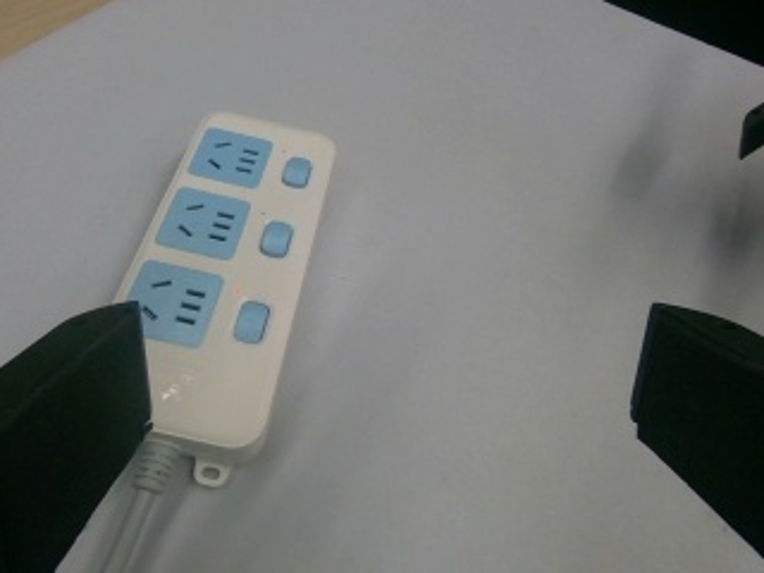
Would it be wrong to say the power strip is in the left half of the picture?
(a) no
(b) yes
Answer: a
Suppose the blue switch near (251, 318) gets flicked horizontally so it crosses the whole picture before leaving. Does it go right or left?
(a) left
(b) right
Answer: b
